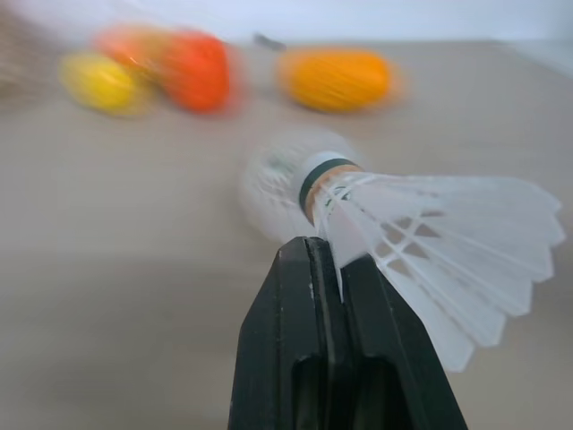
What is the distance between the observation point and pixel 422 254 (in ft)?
0.457

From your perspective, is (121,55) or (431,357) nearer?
(431,357)

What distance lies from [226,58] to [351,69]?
0.363ft

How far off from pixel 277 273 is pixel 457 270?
0.304 feet

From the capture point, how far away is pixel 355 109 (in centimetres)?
32.2

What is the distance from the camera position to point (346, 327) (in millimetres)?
62

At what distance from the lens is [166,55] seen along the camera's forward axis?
0.312 metres

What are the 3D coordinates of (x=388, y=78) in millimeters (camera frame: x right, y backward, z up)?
(84, -297, 116)

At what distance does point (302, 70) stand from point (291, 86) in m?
0.019

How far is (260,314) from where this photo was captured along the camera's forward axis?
2.56 inches

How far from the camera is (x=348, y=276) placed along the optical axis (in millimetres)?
70

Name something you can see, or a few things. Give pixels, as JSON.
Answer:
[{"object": "shuttlecock", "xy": [429, 244]}]

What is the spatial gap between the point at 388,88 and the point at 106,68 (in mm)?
255

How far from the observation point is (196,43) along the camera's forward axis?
307 mm

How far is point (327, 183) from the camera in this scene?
133 millimetres

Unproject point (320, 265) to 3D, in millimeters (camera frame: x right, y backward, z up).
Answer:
(6, -72, -10)
